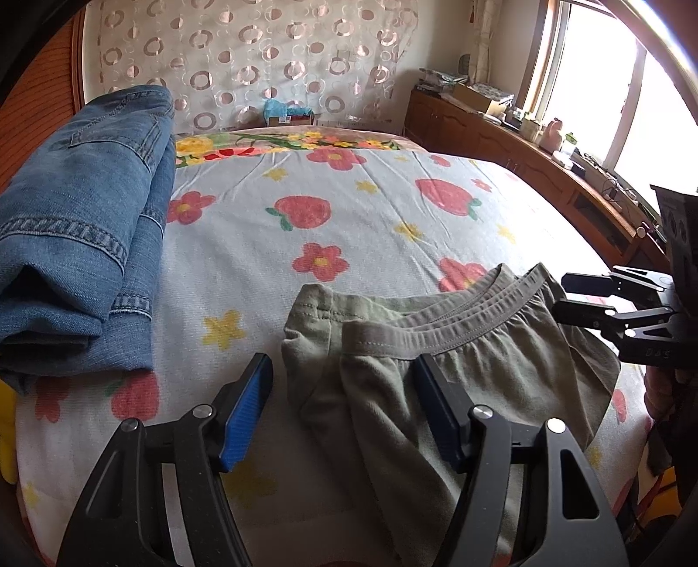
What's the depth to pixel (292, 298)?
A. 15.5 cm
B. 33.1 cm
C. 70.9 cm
A. 15.5 cm
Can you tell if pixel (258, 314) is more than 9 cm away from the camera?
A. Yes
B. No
A. Yes
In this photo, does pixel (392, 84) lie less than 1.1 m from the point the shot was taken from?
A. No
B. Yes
A. No
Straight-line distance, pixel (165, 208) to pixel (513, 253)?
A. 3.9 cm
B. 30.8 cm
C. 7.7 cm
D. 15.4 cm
B. 30.8 cm
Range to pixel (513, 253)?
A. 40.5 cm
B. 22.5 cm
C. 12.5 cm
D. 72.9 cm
B. 22.5 cm
